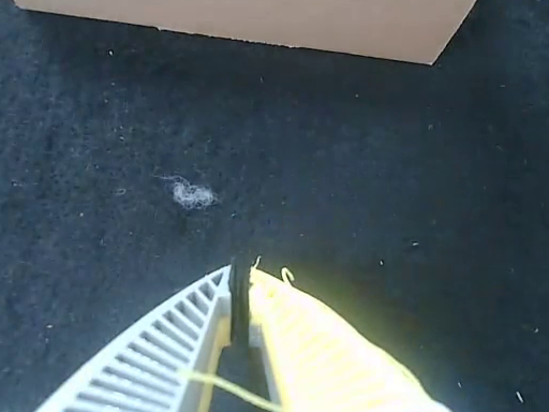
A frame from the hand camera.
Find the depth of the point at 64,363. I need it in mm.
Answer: 160
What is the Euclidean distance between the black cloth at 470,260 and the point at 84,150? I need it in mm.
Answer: 146
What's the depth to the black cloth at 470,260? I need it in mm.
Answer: 174
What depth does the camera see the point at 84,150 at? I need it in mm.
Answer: 182
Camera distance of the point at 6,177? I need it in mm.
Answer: 179
